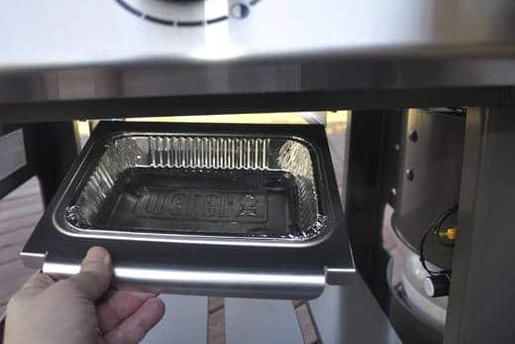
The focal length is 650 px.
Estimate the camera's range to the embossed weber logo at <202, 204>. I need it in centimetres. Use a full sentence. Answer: Measured from the camera, the embossed weber logo at <202, 204> is 55.1 centimetres away.
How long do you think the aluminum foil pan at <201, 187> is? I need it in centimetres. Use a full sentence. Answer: Based on the photo, the length of the aluminum foil pan at <201, 187> is estimated at 20.8 centimetres.
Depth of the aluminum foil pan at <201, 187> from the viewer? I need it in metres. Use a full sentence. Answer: The z-distance from the camera to the aluminum foil pan at <201, 187> is 0.574 metres.
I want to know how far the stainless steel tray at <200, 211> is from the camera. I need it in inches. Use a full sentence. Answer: The z-distance from the camera to the stainless steel tray at <200, 211> is 21.3 inches.
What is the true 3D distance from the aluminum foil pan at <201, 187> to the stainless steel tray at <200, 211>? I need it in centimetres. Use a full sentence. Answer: The actual distance between the aluminum foil pan at <201, 187> and the stainless steel tray at <200, 211> is close to 3.7 centimetres.
